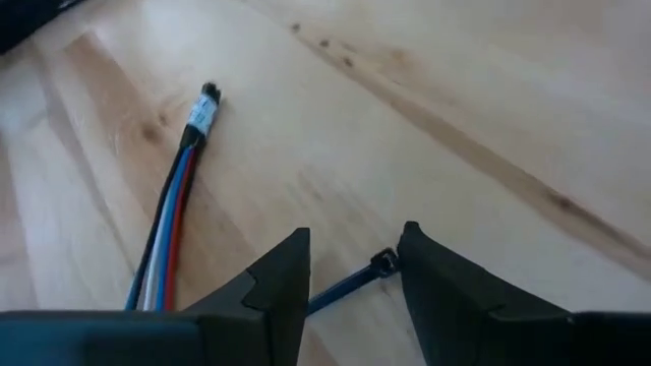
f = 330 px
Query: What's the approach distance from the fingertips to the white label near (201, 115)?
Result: Estimated 4.9 centimeters.
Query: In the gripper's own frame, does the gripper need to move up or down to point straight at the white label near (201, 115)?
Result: It's up in the gripper's frame.
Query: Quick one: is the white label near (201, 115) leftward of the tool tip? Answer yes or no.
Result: yes
